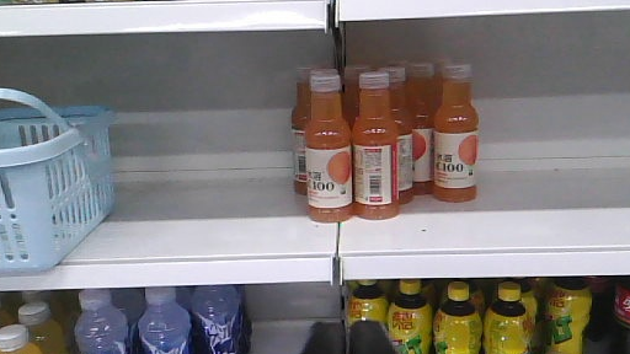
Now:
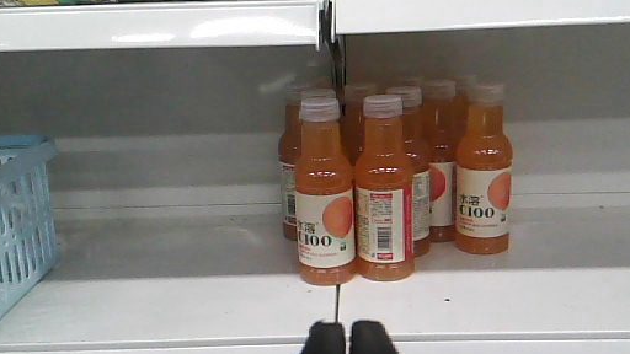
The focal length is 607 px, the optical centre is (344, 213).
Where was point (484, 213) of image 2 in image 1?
[455, 168]
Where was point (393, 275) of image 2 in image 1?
[382, 215]
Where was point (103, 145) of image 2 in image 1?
[145, 119]
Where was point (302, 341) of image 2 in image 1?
[312, 256]
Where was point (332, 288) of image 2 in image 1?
[334, 224]
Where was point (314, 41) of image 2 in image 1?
[322, 26]
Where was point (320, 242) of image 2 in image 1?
[325, 187]
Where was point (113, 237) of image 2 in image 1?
[155, 193]
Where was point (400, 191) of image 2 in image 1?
[388, 146]
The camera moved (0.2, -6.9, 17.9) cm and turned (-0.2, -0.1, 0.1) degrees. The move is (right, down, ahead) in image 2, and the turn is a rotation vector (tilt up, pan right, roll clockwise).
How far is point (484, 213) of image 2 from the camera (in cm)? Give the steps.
Same point in image 1: (455, 168)
Lens distortion: small
With the camera's turn undone = (455, 168) rotated by (0.2, 0.1, -0.1) degrees = (456, 166)
Shift in y = 166 − 213 = -47 px
Pixels from centre = 166 − 213 = -47 px
Depth = (focal length × move down − pixels from centre × move ahead) / shift = (607 × (-6.9) − (-47) × 17.9) / (-47) = (-4188.3 − (-841.3)) / (-47) = -3347 / (-47) = 71.2 cm
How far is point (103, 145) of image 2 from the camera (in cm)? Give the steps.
Same point in image 1: (145, 119)
Lens distortion: small
With the camera's turn undone = (145, 119) rotated by (0.2, 0.1, -0.1) degrees = (146, 117)
Shift in x = 146 − 103 = 43 px
Pixels from centre = 146 − 344 = -198 px
Depth = (focal length × move right − pixels from centre × move ahead) / shift = (607 × 0.2 − (-198) × 17.9) / 43 = (121.4 − (-3544.2)) / 43 = 3665.6 / 43 = 85.2 cm
